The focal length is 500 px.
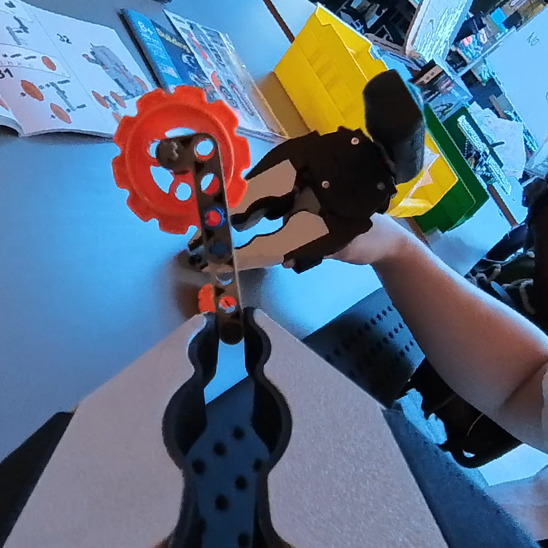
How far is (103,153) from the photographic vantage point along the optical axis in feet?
1.274

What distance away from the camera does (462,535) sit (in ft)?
0.223

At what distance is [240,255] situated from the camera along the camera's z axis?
387 millimetres

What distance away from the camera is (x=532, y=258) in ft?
4.555

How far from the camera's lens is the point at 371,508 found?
0.235 feet

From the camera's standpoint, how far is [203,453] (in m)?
0.263

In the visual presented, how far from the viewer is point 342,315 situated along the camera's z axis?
19.64 inches

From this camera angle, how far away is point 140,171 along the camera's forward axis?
0.140 m
